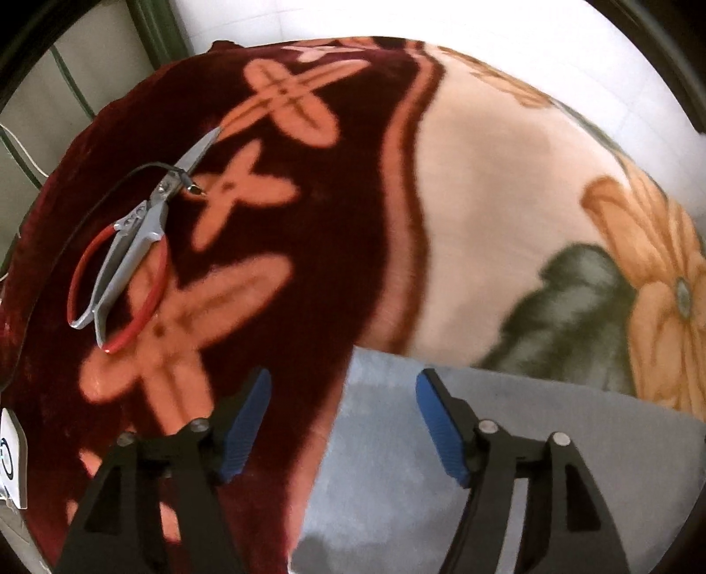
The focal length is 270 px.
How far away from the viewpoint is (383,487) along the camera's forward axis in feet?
0.351

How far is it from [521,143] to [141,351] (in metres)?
0.342

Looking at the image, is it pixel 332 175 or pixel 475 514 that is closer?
pixel 475 514

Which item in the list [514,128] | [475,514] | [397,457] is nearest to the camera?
[475,514]

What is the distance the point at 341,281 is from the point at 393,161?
0.334 feet

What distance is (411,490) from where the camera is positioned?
0.346ft

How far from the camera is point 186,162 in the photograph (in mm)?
187

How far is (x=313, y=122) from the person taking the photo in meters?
0.189

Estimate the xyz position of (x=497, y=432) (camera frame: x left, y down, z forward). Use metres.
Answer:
(-0.049, 0.041, 0.069)

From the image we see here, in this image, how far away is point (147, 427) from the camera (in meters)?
0.117

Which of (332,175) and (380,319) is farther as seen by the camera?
(332,175)

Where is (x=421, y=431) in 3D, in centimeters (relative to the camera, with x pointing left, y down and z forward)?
(-3.9, 6.3, 11.8)

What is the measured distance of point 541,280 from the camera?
15.1cm

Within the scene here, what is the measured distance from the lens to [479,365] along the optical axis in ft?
0.436

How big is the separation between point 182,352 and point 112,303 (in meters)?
0.077

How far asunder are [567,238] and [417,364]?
16.9 centimetres

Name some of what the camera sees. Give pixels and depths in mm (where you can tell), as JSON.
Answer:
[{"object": "grey-blue pants", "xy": [419, 463], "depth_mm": 111}, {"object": "thin black cable", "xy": [132, 172]}, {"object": "white card", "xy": [11, 459]}, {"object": "plush flowered blanket", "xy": [485, 198], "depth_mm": 167}]

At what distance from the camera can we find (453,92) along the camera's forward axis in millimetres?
187
